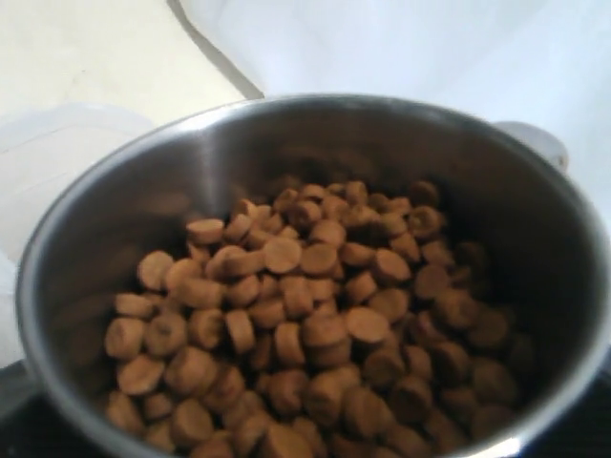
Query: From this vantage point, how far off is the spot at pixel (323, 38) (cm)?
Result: 43.2cm.
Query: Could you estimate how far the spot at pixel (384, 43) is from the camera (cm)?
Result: 39.9cm.
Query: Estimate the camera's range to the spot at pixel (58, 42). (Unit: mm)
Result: 428mm.
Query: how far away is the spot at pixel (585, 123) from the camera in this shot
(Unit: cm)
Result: 33.5cm.
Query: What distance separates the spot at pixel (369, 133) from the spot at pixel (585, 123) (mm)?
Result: 290mm.
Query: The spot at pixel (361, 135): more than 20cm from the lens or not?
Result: No.
